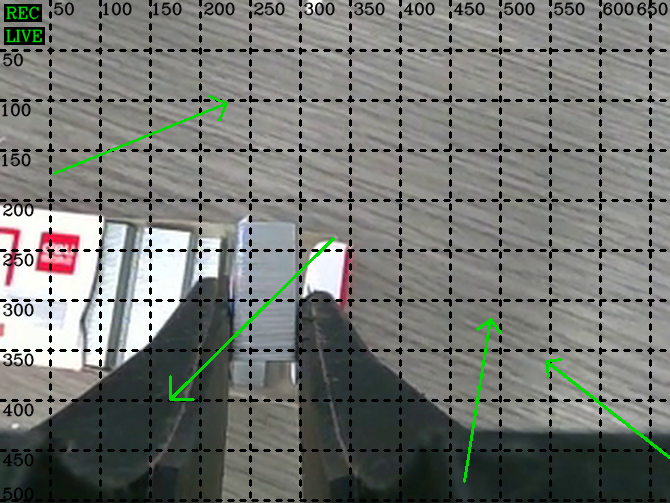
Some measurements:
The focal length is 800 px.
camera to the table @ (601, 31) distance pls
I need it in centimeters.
21.2 centimetres
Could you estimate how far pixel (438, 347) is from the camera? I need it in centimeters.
20.1 centimetres
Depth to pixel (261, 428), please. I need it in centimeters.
19.8 centimetres
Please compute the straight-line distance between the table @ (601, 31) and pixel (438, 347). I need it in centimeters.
9.4 centimetres
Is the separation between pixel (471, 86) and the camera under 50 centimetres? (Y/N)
Y
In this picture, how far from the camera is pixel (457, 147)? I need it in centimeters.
20.8 centimetres
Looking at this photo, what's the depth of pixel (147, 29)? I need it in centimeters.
21.2 centimetres
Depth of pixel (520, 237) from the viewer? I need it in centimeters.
20.5 centimetres
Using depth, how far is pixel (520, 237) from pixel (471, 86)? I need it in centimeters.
4.1 centimetres
